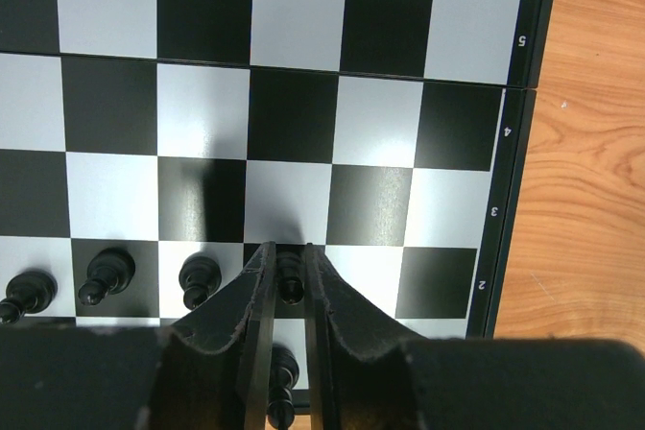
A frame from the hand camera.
Planning a pinch grasp: is the black pawn at (111, 267) narrower than the 4 centimetres finger gap? Reply YES or NO.
Answer: YES
distance from camera to the board (centimetres)? A rough figure will do. Say it as you would aloud.
Answer: fourteen centimetres
